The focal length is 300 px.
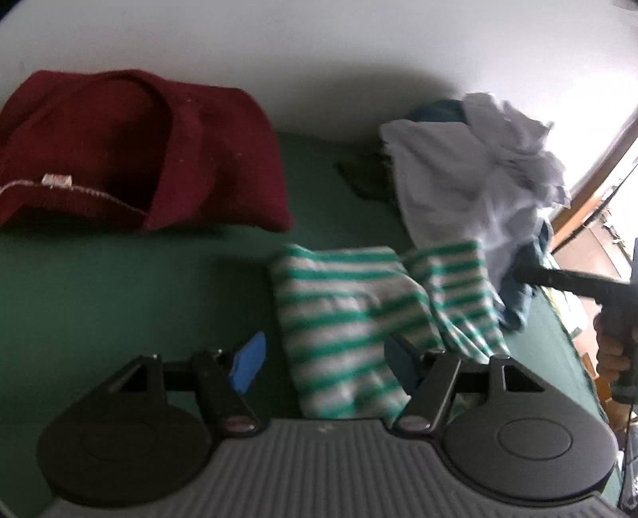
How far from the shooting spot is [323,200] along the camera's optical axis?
31.1 centimetres

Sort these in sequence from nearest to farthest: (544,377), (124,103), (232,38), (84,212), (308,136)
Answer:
1. (84,212)
2. (124,103)
3. (232,38)
4. (544,377)
5. (308,136)

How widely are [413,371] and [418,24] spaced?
17.05 inches

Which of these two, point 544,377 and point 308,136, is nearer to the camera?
point 544,377

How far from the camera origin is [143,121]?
0.574 feet

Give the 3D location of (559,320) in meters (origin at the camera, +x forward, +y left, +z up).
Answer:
(0.429, -0.434, -0.099)

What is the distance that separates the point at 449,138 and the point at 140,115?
1.199 ft

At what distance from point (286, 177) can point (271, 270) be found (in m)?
0.144

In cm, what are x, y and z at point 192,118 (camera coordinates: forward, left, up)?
(19.0, 10.4, 11.4)

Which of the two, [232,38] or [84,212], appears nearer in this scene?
[84,212]

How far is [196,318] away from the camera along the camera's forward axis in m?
0.171

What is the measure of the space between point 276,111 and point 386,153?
0.519 ft

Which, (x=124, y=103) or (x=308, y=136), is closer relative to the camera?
(x=124, y=103)

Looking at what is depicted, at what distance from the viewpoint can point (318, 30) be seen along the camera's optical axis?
0.275 metres

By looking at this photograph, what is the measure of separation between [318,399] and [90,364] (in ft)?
0.439

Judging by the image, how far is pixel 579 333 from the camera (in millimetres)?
852

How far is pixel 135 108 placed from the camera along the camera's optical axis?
174 millimetres

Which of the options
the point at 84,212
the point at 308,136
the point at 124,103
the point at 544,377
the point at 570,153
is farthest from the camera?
the point at 570,153

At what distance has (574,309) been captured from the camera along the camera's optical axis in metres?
0.876

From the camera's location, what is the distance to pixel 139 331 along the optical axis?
0.146 meters

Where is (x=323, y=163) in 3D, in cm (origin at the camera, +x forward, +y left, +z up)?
(36.3, 0.7, 13.3)

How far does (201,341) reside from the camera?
0.535 ft

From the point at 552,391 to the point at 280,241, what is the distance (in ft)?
0.716
